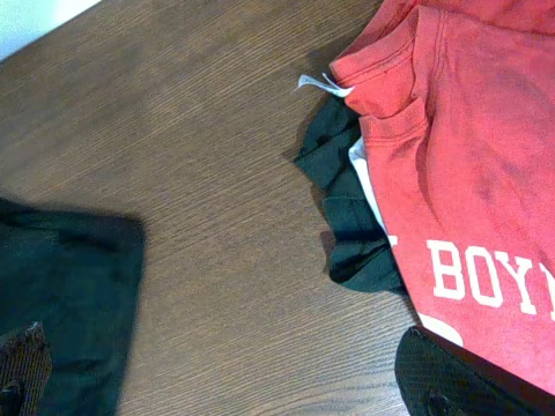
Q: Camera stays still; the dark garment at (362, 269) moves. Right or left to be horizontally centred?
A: left
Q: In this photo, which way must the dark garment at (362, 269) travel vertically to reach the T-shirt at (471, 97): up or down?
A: up
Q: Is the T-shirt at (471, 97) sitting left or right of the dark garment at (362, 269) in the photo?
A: right
